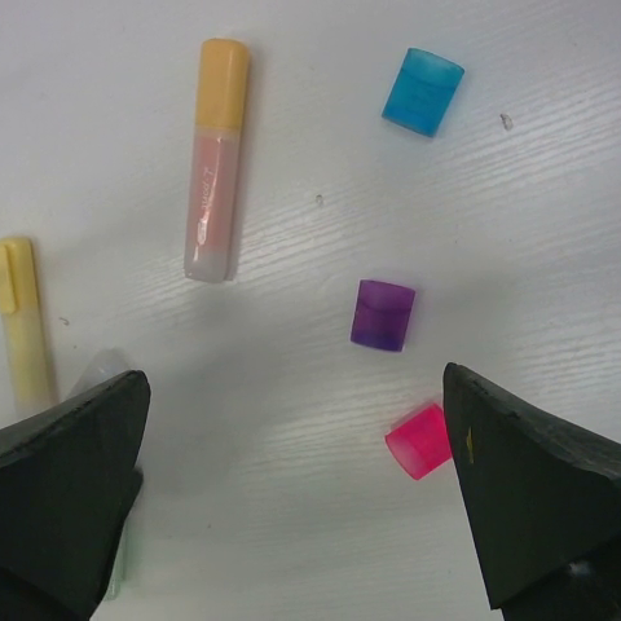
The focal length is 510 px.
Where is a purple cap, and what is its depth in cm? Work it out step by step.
Position in the image: (384, 304)
Edge pixels: (375, 347), (388, 283)
Size in pixels = √((388 - 375)² + (347 - 283)²) = 65 px
Real size ≈ 3.0 cm
Distance from the camera = focal length × real size / size in pixels = 510 × 3.0 / 65 = 23.5 cm
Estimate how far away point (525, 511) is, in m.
0.091
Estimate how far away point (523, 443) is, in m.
0.091
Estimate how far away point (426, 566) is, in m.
0.268
